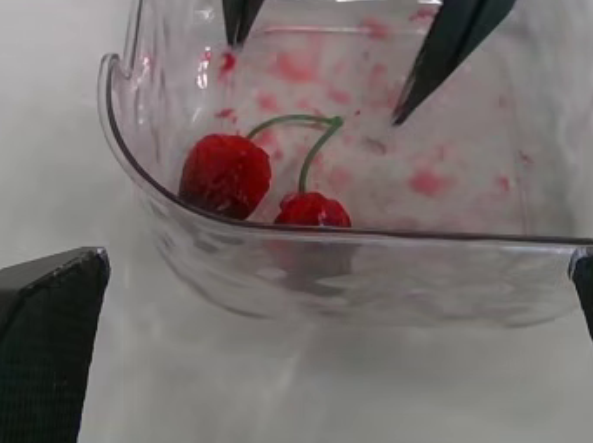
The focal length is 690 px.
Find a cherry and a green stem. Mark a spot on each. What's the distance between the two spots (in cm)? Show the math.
Cherry: pixel (228, 174), depth ≈ 22.6 cm
Green stem: pixel (336, 122), depth ≈ 24.0 cm
Gap in the image plane ≈ 4.1 cm
Depth gap = 24.0 − 22.6 = 1.4 cm
Straight-line distance = √(gap in the image plane² + depth gap²) = √(4.1² + 1.4²) = 4.3 cm
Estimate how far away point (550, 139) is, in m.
0.239
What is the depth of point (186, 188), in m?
0.223
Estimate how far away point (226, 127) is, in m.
0.236
